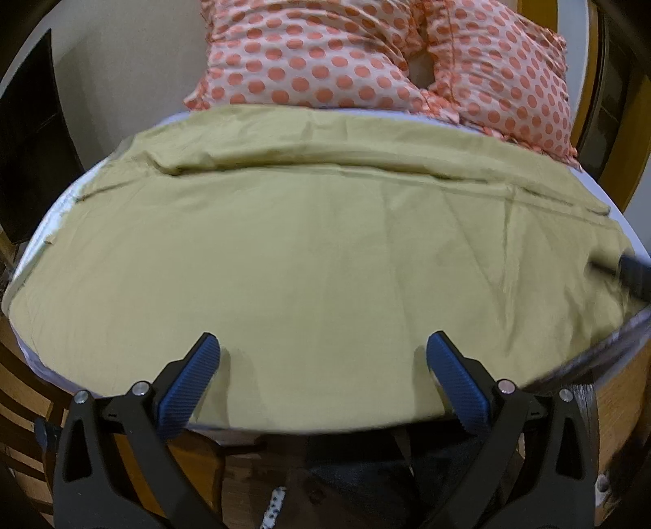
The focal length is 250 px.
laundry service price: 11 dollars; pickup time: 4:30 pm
Input: Which one is closer to the lens, the point at [361, 265] or the point at [367, 175], in this image?
Output: The point at [361, 265], it seems.
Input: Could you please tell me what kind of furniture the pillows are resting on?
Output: A bed
Input: For my depth test, please say which of the point at [249, 464] and the point near [326, 252] is the farther object.
Output: Farther: the point at [249, 464]
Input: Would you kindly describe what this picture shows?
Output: A wide-angle view shows black gripper fingers with blue pads in front of a bed with a yellowish-green cover and two polka-dot pillows, with wooden chair parts at the lower left.
Input: Say whether the point at [331, 277] is located less than 6 centimetres from the camera that shot this. Write 1 for yes and 0 for no.
Output: 0
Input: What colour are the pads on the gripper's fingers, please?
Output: Blue
Input: Estimate how far from the lens the point at [194, 279] is.
Output: It's roughly 14.2 centimetres from the lens.
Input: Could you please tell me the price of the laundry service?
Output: The laundry service costs 11 dollars.
